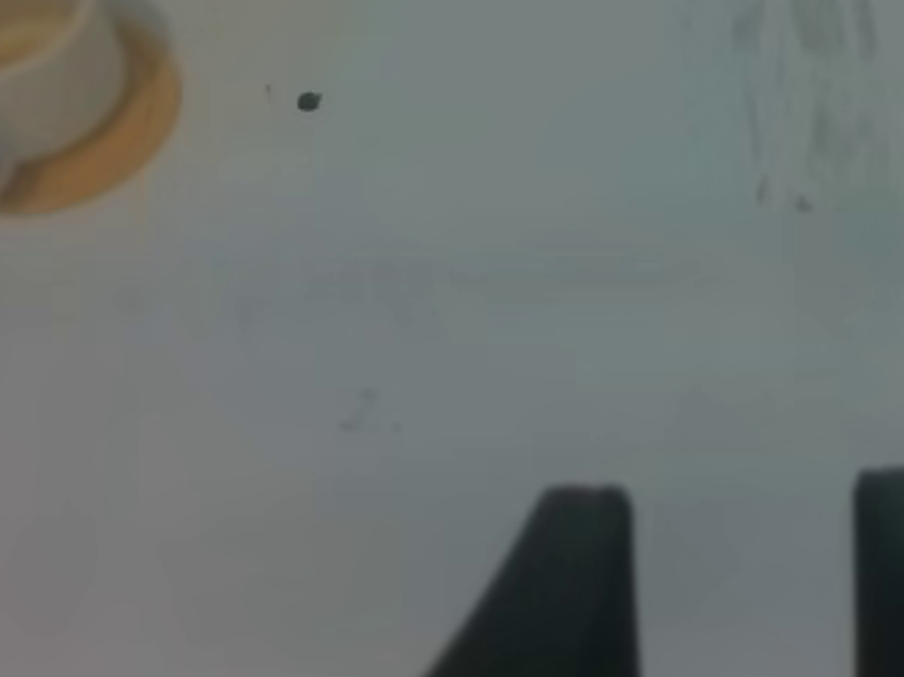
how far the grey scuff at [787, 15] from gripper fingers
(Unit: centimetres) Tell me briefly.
It's 36.8 cm.

